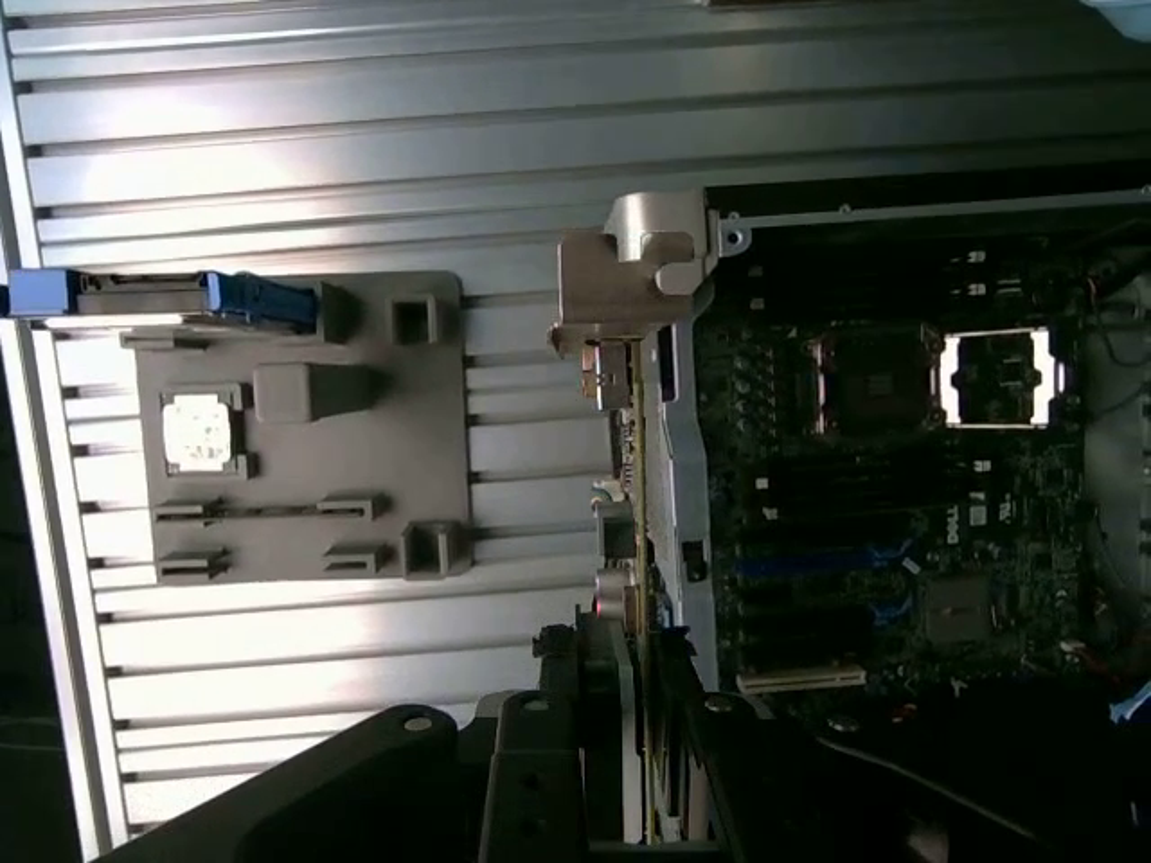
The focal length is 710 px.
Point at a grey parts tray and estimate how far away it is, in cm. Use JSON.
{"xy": [306, 457], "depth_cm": 48.2}
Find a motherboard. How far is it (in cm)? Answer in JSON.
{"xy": [889, 382], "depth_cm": 46.8}
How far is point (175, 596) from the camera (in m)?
0.50
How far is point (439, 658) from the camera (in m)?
0.50
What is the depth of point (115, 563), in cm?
49.6
